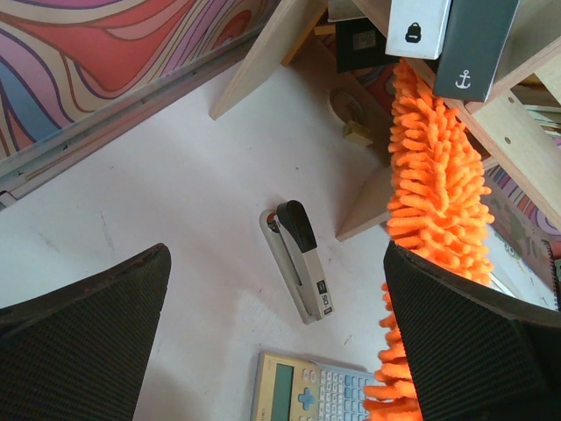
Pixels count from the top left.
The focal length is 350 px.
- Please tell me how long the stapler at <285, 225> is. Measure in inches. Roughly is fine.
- 6 in
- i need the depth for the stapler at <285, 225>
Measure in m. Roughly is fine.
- 0.42 m
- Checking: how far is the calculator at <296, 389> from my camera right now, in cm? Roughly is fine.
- 37 cm
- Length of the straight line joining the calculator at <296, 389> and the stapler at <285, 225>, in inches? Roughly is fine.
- 7 in
